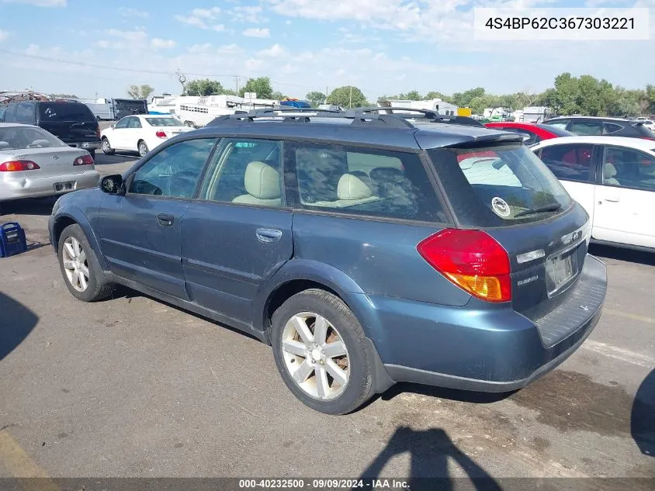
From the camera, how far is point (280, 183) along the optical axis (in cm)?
364

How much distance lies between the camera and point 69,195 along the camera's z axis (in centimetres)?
537

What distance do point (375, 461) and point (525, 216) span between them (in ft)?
5.25

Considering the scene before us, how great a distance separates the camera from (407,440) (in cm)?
318

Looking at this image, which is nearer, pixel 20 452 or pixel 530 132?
pixel 20 452

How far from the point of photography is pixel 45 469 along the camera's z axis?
293 cm

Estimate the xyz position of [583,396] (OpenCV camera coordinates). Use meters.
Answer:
(1.70, 1.00, 3.68)

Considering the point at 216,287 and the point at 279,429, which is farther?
the point at 216,287

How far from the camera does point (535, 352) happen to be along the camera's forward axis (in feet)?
9.42

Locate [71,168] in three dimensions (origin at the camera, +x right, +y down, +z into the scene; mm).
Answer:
(-4295, -1287, 9292)

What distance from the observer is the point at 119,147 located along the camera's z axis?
19083 mm

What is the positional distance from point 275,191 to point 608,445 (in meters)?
2.49

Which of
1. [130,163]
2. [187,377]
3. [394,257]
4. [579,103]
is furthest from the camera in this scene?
[579,103]

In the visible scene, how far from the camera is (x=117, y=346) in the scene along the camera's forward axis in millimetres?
4407

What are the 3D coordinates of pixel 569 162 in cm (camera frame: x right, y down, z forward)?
(314, -108, 719)

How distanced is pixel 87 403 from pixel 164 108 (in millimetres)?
32028

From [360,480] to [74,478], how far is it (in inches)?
57.8

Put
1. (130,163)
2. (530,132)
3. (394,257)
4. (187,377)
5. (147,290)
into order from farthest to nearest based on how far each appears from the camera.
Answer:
(130,163)
(530,132)
(147,290)
(187,377)
(394,257)

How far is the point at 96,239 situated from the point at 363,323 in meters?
2.97

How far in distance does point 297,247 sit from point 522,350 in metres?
1.40

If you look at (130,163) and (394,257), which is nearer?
(394,257)

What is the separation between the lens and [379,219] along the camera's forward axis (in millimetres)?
3127

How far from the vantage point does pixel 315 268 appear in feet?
10.7
